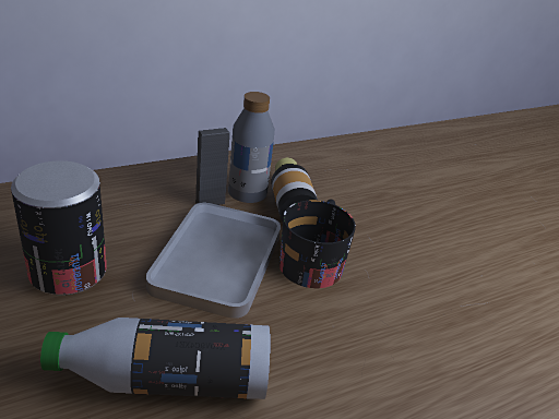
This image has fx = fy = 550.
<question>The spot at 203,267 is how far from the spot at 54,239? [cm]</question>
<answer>15.4</answer>
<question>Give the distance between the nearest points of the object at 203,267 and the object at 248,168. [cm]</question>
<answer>3.9</answer>
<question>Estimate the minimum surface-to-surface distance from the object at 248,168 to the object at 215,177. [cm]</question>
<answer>1.4</answer>
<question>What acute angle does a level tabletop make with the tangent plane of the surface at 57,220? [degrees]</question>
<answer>90</answer>
